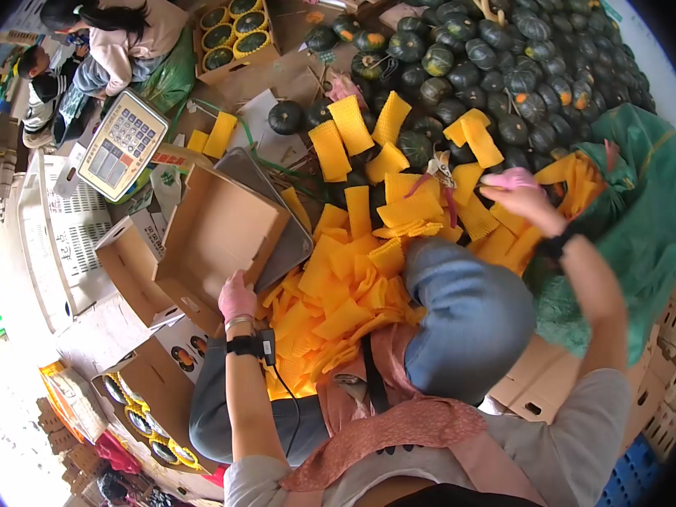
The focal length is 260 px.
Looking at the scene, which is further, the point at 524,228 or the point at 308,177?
the point at 308,177

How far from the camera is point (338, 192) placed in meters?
0.626

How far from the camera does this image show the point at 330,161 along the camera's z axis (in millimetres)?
577

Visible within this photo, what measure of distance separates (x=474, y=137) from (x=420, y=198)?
0.719ft

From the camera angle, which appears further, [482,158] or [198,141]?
[198,141]

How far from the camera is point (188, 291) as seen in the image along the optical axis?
605mm

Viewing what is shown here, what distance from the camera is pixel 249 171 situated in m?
0.573

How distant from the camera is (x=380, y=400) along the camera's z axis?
0.406 meters

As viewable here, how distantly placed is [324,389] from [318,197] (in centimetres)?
47.8

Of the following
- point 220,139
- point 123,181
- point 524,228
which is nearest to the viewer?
point 123,181

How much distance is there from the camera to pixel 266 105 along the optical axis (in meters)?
0.617

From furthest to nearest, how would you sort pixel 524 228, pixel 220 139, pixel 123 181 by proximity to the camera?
1. pixel 220 139
2. pixel 524 228
3. pixel 123 181

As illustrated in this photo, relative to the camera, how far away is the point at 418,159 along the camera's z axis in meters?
0.547

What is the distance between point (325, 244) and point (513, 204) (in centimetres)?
39.0

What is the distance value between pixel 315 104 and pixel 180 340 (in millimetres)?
740

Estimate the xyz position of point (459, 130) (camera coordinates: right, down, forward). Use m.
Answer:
(0.297, -0.296, 0.527)

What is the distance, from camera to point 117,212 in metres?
0.727

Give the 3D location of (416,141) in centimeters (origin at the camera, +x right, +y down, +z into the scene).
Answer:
(18.1, -25.3, 52.8)

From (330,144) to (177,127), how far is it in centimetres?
53.3

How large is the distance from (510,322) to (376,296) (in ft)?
1.026

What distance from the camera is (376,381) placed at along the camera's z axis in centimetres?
45.5

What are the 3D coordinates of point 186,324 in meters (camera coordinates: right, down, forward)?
(-0.445, 0.212, 0.653)

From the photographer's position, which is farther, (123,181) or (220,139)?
(220,139)
